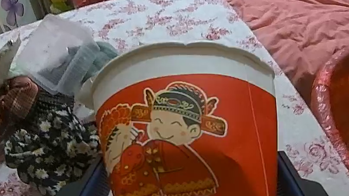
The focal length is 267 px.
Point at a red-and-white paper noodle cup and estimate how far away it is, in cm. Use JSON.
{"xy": [188, 143], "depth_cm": 8.9}
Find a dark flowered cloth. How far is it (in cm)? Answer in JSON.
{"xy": [51, 147], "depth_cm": 16.7}
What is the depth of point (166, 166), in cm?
8.7
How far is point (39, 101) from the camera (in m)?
0.238
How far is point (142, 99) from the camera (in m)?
0.099
